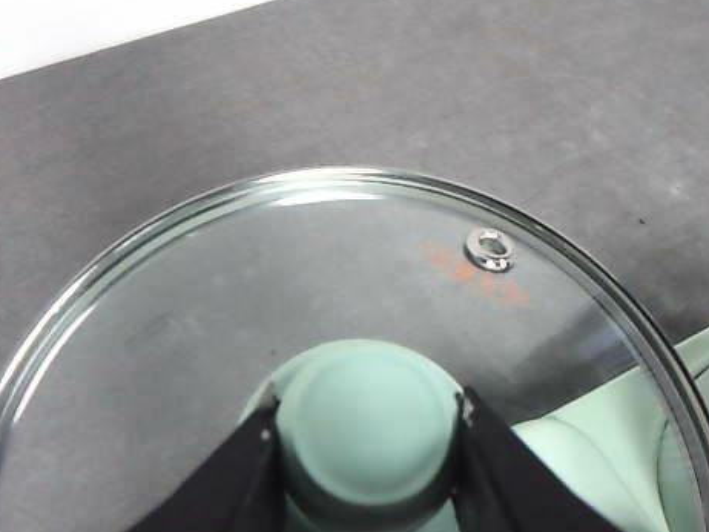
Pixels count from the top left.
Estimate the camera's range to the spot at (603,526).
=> 79 mm
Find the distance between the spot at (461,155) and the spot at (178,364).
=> 333 mm
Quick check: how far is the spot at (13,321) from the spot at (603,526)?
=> 382 mm
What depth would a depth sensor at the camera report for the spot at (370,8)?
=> 538 mm
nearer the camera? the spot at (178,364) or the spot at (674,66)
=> The spot at (178,364)
